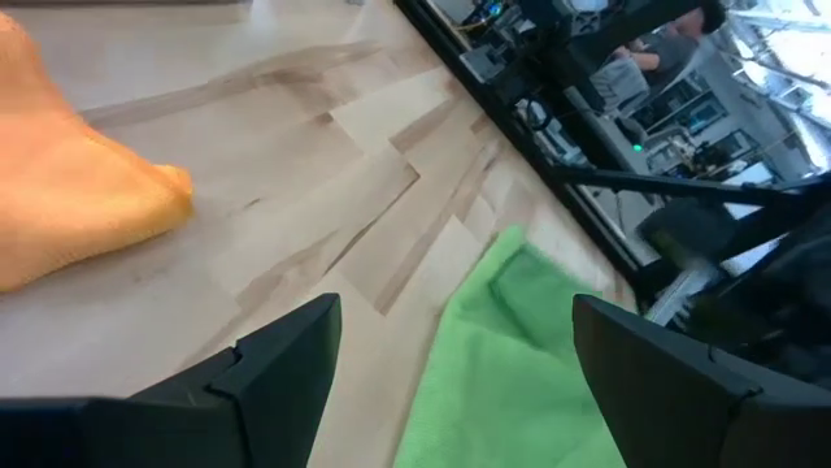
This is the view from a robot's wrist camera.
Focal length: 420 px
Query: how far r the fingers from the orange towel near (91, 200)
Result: 138 mm
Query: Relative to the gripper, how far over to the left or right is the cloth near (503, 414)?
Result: Right 46 mm
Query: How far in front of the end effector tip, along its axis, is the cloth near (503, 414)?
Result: 128 mm
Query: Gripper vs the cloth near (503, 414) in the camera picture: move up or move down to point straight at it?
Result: Down
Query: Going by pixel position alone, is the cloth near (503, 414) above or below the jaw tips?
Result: Below
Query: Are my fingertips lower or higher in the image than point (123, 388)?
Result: Higher
